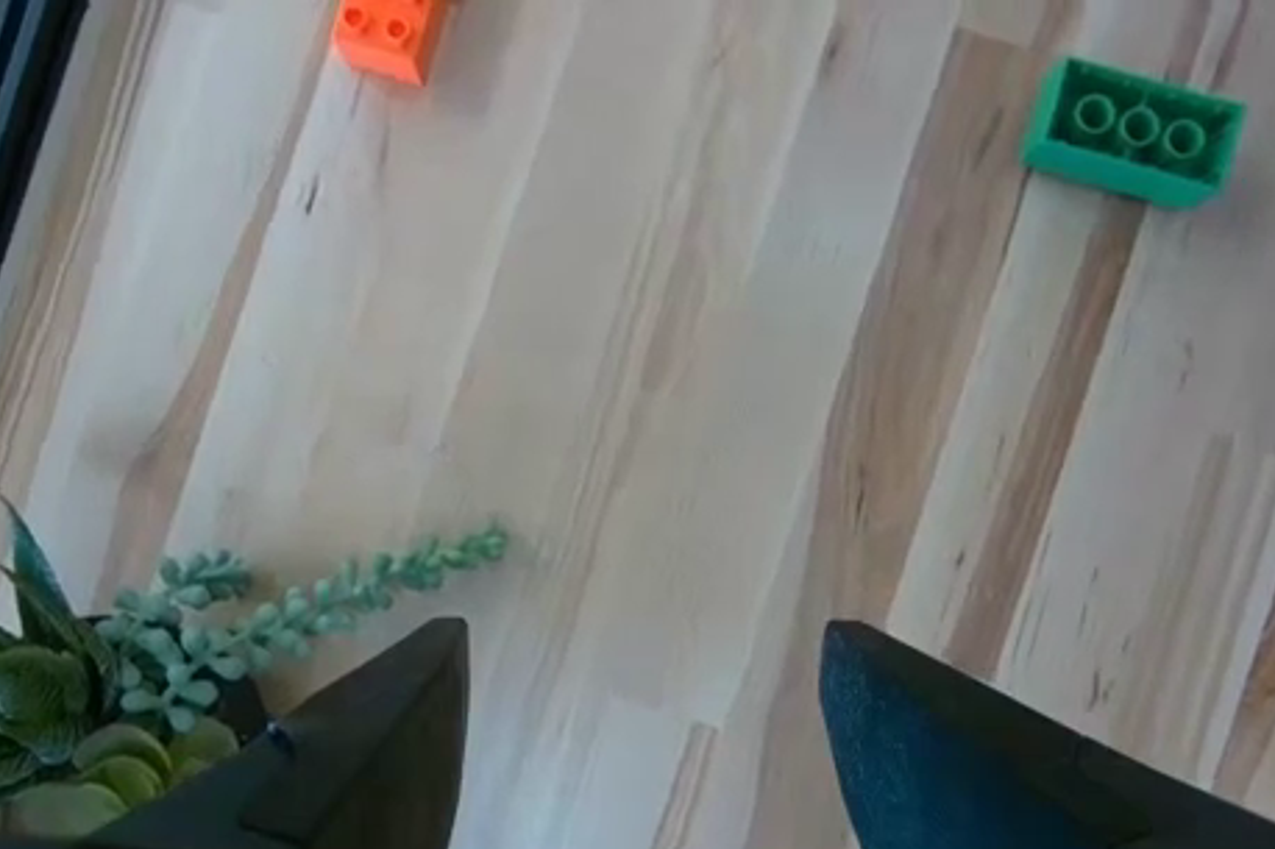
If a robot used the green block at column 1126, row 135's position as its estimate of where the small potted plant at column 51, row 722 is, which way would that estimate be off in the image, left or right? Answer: right
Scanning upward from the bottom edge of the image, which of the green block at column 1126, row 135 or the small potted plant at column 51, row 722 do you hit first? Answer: the small potted plant
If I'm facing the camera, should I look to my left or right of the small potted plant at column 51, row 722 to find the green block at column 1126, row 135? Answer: left
